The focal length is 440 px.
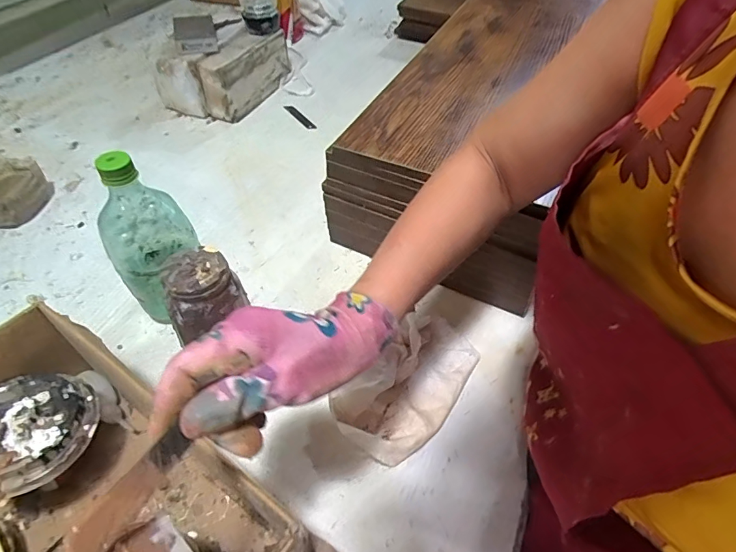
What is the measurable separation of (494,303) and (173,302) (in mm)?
367

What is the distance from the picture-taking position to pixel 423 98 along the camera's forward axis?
57.5cm

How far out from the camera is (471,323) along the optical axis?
532 mm

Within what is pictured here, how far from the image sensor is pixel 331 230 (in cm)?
60.6

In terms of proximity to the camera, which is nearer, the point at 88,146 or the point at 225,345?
the point at 225,345

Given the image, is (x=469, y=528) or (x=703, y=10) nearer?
(x=703, y=10)

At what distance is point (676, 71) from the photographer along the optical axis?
20.7 centimetres

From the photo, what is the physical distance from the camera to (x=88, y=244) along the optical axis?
0.614 m

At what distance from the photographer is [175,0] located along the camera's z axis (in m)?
1.269

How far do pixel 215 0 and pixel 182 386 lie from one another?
1298 millimetres

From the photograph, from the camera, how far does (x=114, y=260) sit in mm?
460

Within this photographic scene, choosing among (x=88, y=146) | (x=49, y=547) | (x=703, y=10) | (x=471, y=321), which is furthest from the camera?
(x=88, y=146)

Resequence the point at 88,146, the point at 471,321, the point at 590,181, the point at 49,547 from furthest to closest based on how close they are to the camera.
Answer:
the point at 88,146
the point at 471,321
the point at 49,547
the point at 590,181

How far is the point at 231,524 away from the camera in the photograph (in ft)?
1.257

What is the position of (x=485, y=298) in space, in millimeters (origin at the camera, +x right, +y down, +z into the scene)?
(146, 28, 549)

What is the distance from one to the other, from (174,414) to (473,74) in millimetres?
589

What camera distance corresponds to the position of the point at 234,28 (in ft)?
2.774

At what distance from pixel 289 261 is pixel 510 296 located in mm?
290

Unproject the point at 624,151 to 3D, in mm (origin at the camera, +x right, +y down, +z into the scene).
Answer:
(144, -70, 247)

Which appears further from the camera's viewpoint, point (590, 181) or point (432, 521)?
point (432, 521)

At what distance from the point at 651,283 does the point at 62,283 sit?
636mm

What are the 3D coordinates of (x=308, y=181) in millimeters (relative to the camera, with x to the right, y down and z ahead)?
(-96, -153, 714)
